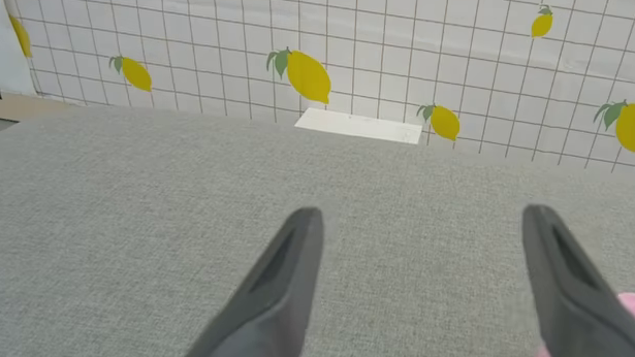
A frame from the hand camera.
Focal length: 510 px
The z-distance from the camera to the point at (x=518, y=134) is 86.0cm.
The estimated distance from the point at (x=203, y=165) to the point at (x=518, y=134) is 66.4cm.
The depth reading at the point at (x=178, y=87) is 102.8cm.
